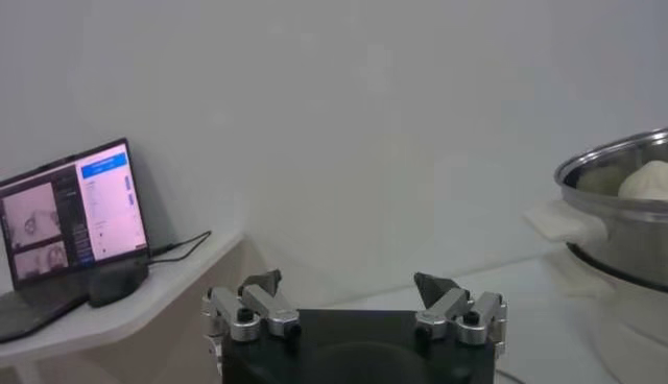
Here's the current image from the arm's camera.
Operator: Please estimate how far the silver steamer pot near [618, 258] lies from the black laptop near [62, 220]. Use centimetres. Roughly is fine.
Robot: 96 cm
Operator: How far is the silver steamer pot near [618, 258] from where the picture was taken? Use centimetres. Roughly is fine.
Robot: 30 cm
